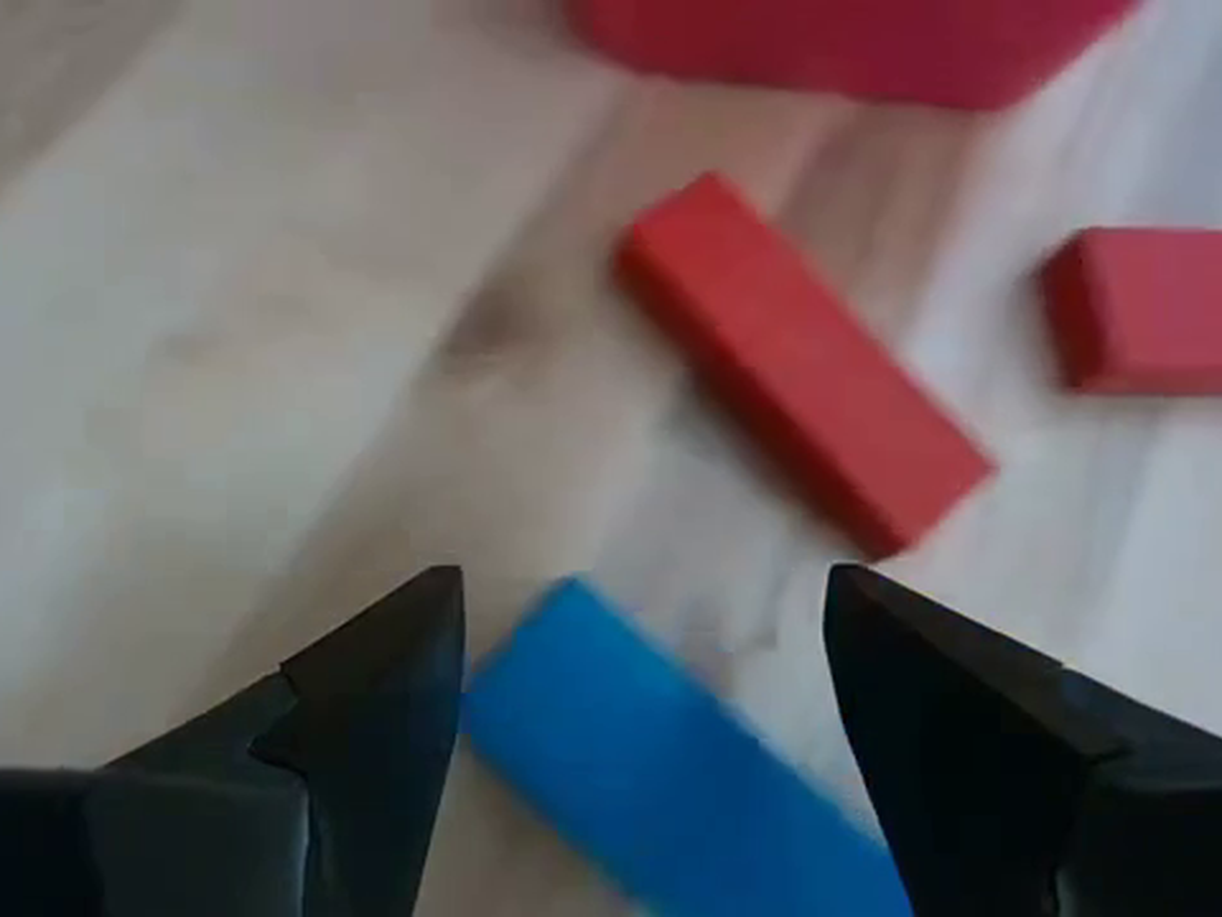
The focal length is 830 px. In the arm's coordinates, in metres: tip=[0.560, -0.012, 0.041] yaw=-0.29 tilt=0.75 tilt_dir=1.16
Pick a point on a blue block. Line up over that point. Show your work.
Blue block: at (668, 762)
Going straight down, the gripper lands at: (614, 632)
Gap right in the picture ≈ 0.008 m
Gap up in the picture ≈ -0.019 m
Picture right, in the arm's axes = (cos(yaw), sin(yaw)) = (cos(-0.29), sin(-0.29)) = (0.958, -0.286)
Picture up, in the arm's axes = (-sin(yaw), cos(yaw)) = (0.286, 0.958)
Move = gap right × picture right + gap up × picture up = 0.008 × (0.958, -0.286) + (-0.019) × (0.286, 0.958) = (0.002, -0.020) m
New position = tip + move = (0.560, -0.012) + (0.002, -0.020) = (0.562, -0.032) m
Distance to move = √(0.002² + (-0.020)²) = 0.02010 m
Lined up to begin with (within 0.02 m)? 0.02010 ≥ 0.02, so no
